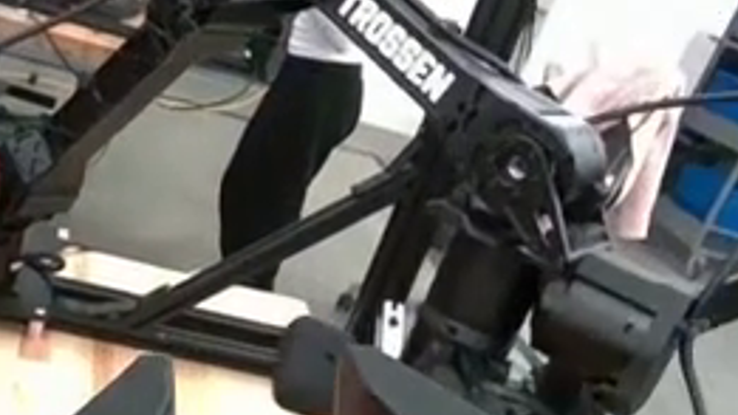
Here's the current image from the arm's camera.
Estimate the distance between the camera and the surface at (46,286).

approximately 83.3cm

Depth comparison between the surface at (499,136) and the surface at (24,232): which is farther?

the surface at (24,232)

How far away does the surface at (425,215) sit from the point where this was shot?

approximately 87.3cm

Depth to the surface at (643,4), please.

approximately 483.9cm

